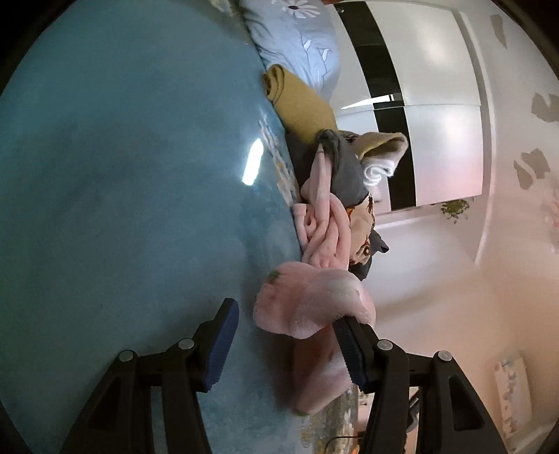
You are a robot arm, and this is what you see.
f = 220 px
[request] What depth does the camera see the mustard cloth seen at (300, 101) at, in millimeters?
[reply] approx. 412 mm
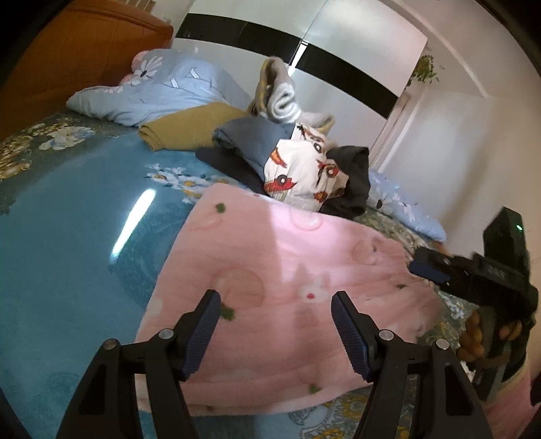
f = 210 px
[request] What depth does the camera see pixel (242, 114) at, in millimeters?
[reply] approx. 514 mm
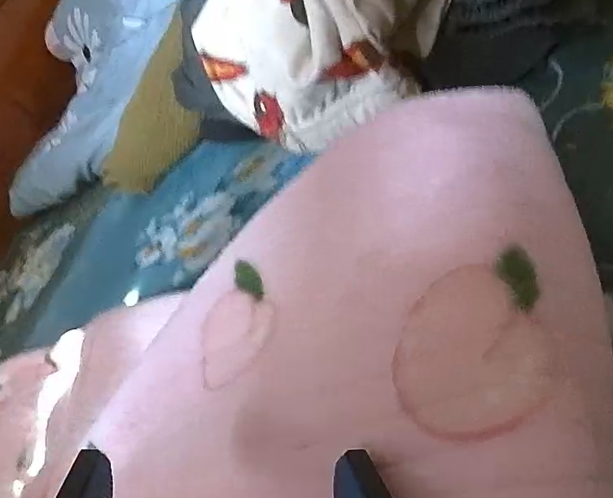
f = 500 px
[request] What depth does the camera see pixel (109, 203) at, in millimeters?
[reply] approx. 696 mm
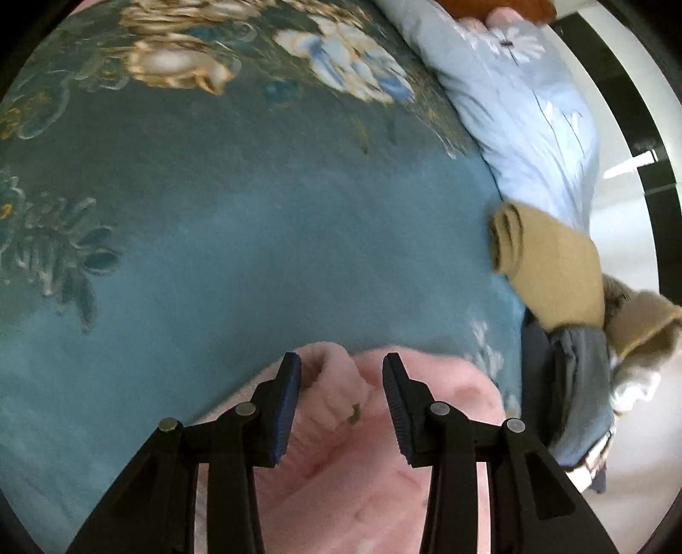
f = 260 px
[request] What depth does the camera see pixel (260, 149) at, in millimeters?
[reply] approx. 149 mm
